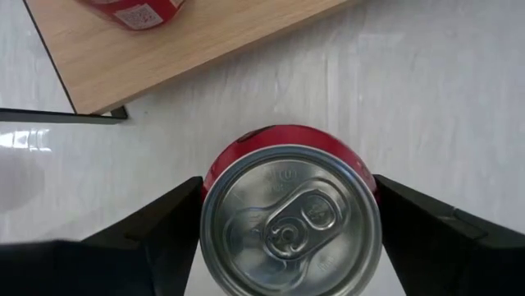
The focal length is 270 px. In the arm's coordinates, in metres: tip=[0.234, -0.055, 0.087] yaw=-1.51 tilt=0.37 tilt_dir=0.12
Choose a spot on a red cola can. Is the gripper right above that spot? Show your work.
Red cola can: at (290, 223)
Spot straight below the gripper: (286, 192)
Gap right in the image ≈ 0.000 m
Gap up in the image ≈ -0.005 m
Image right, in the arm's axes = (cos(yaw), sin(yaw)) = (cos(-1.51), sin(-1.51)) = (0.061, -0.998)
Image up, in the arm's axes = (-sin(yaw), cos(yaw)) = (0.998, 0.061)
Move = gap right × image right + gap up × image up = 0.000 × (0.061, -0.998) + (-0.005) × (0.998, 0.061) = (-0.005, 0.000) m
New position = tip + move = (0.234, -0.055) + (-0.005, 0.000) = (0.229, -0.055) m
Distance to move = √((-0.005)² + 0.000²) = 0.005 m
Lined up (within 0.02 m)? 0.005 < 0.02, so yes
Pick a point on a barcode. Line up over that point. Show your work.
Barcode: at (139, 16)
Spot straight below the gripper: (286, 192)
Gap right in the image ≈ -0.068 m
Gap up in the image ≈ 0.080 m
Image right, in the arm's axes = (cos(yaw), sin(yaw)) = (cos(-1.51), sin(-1.51)) = (0.061, -0.998)
Image up, in the arm's axes = (-sin(yaw), cos(yaw)) = (0.998, 0.061)
Move = gap right × image right + gap up × image up = -0.068 × (0.061, -0.998) + 0.080 × (0.998, 0.061) = (0.076, 0.073) m
New position = tip + move = (0.234, -0.055) + (0.076, 0.073) = (0.310, 0.018) m
Distance to move = √(0.076² + 0.073²) = 0.105 m
Lined up before the move (within 0.02 m)? 0.105 ≥ 0.02, so no
